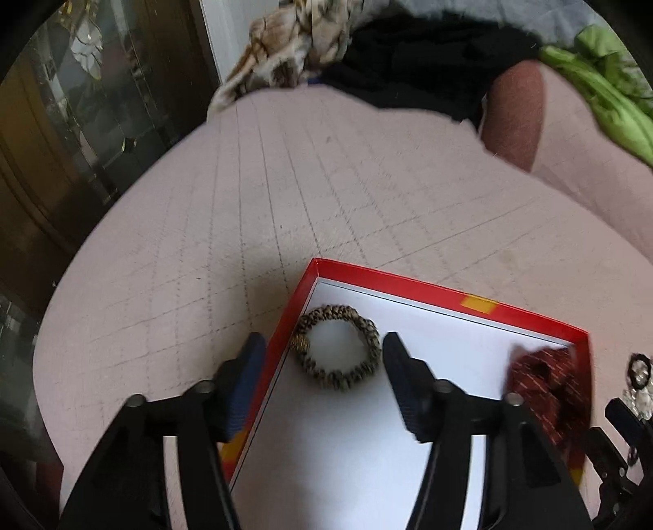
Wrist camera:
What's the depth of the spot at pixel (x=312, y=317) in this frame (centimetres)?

17.0 cm

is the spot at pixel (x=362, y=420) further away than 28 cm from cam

nope

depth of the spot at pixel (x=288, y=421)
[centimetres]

13.5 cm

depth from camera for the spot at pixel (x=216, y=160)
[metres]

0.319 m

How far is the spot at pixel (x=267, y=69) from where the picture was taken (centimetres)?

39.4 cm

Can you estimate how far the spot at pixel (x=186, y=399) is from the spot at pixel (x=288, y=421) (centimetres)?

9.1 cm

